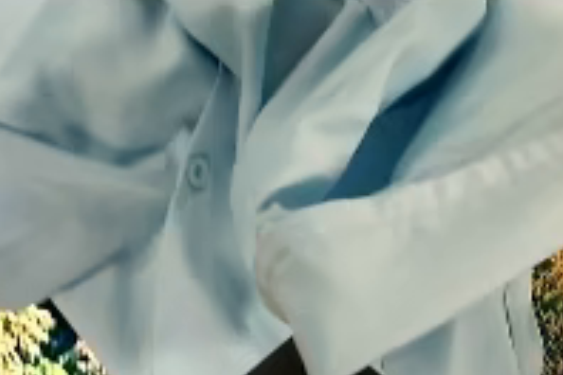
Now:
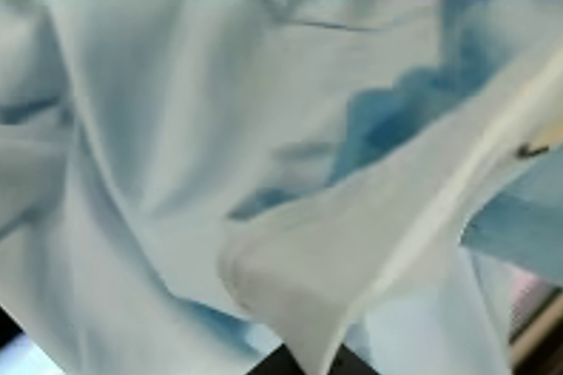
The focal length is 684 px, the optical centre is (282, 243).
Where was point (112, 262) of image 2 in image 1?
[191, 305]
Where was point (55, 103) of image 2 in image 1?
[158, 152]
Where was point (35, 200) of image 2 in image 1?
[128, 240]
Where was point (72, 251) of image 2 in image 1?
[155, 292]
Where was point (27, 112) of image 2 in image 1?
[133, 158]
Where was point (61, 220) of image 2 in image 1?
[149, 261]
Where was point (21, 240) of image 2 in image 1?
[110, 277]
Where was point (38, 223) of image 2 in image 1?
[127, 262]
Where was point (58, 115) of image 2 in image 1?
[159, 162]
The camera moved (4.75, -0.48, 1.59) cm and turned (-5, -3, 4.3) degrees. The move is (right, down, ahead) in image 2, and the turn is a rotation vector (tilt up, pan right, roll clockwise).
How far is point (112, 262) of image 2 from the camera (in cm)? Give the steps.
Match in image 1: (191, 305)
Lens distortion: small
With the camera's turn undone = (191, 305) rotated by (5, 3, -4.3) degrees = (230, 250)
Parallax in x = 230 - 112 = 118 px
Pixels from centre = 230 - 282 = -52 px
Depth = (focal length × move right - pixels from centre × move ahead) / parallax = (684 × 4.75 - (-52) × 1.59) / 118 = (3249 - (-82.68)) / 118 = 3331.68 / 118 = 28.2 cm
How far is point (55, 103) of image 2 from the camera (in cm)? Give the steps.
Match in image 1: (158, 152)
Lens distortion: small
With the camera's turn undone = (158, 152) rotated by (5, 3, -4.3) degrees = (184, 100)
Parallax in x = 184 - 55 = 129 px
Pixels from centre = 184 - 282 = -98 px
Depth = (focal length × move right - pixels from centre × move ahead) / parallax = (684 × 4.75 - (-98) × 1.59) / 129 = (3249 - (-155.82)) / 129 = 3404.82 / 129 = 26.4 cm
